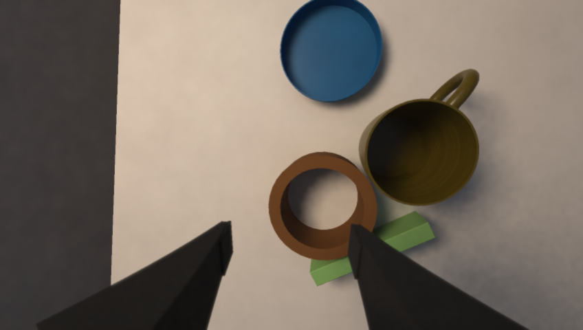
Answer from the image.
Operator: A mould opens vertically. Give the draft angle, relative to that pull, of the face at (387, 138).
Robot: about 90 deg
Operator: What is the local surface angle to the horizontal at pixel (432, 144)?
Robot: about 83 deg
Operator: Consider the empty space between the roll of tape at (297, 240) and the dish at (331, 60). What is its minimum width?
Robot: about 5.1cm
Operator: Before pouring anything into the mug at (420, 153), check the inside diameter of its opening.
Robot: about 7.2cm
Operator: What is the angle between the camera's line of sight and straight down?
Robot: about 11 deg
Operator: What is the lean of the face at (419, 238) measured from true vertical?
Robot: about 90 deg
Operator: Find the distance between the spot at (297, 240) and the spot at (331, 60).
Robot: about 18.1cm
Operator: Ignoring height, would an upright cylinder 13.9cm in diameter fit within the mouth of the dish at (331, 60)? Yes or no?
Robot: no
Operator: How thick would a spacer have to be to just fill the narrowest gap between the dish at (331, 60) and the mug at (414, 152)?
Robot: about 3.1cm
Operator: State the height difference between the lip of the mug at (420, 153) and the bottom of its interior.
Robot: about 8.2cm
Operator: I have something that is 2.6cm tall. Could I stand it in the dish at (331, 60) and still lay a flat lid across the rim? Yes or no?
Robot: no
